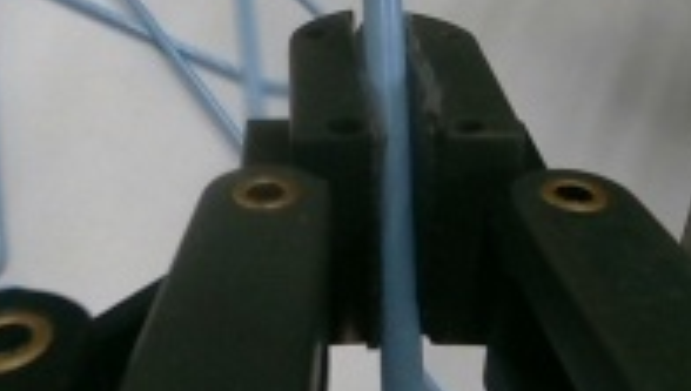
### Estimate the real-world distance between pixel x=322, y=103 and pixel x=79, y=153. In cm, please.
About 21.8 cm apart.

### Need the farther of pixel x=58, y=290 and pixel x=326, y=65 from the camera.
Pixel x=58, y=290 is the more distant one.

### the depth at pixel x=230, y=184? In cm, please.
It's about 8.2 cm away.

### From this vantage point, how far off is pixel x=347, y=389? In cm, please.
Roughly 27.5 cm.

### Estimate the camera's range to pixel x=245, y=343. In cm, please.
Its depth is about 6.1 cm.

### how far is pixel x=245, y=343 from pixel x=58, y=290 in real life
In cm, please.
Looks like 22.5 cm.

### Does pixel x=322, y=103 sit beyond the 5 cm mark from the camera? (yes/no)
yes

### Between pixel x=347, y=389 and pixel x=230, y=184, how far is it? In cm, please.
I get 20.6 cm.

